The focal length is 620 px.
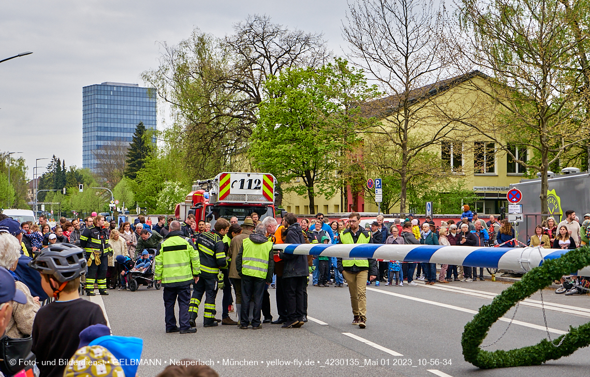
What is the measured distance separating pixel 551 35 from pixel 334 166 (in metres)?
18.2

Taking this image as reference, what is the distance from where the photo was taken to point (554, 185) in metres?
22.2

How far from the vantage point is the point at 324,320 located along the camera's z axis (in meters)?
11.2

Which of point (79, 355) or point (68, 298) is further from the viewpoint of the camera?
point (68, 298)

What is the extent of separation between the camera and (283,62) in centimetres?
4009

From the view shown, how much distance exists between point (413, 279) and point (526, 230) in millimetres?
6216

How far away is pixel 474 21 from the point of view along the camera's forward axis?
21.9 m

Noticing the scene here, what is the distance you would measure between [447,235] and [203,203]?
26.8 ft

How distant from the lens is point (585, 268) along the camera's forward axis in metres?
6.14

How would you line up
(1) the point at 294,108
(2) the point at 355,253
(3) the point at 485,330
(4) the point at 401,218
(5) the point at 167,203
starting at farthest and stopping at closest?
(5) the point at 167,203, (1) the point at 294,108, (4) the point at 401,218, (2) the point at 355,253, (3) the point at 485,330

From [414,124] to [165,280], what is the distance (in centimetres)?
2104

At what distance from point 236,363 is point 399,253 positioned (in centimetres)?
248

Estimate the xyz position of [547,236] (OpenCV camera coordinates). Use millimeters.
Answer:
(7070, 1353, 17328)

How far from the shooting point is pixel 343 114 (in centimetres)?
3428

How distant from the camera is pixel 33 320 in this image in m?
4.10

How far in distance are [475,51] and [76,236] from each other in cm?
1502

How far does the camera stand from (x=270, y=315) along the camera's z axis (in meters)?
11.6

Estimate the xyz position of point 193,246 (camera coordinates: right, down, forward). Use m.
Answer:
(-1.75, 1.00, 10.70)

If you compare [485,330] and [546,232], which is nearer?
[485,330]

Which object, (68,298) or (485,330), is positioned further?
(485,330)

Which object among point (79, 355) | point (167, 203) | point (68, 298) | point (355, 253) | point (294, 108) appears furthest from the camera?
point (167, 203)

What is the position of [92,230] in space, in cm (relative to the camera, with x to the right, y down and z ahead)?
(-500, 103, 1530)

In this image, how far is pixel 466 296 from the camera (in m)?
15.3
